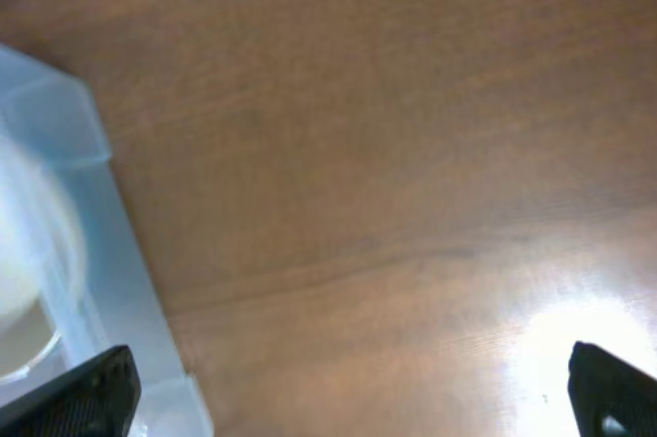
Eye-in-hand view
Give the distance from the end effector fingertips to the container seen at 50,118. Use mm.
Estimated at 341 millimeters.
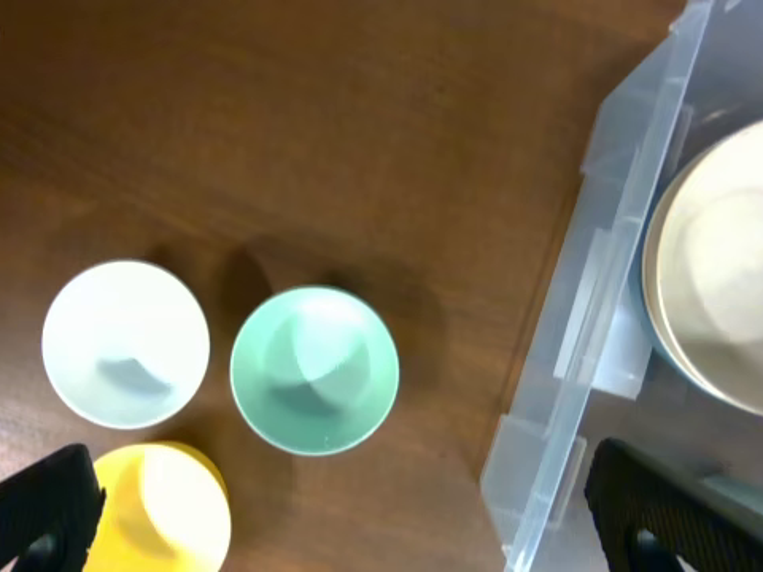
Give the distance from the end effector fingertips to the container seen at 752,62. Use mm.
Estimated at 412 millimeters.
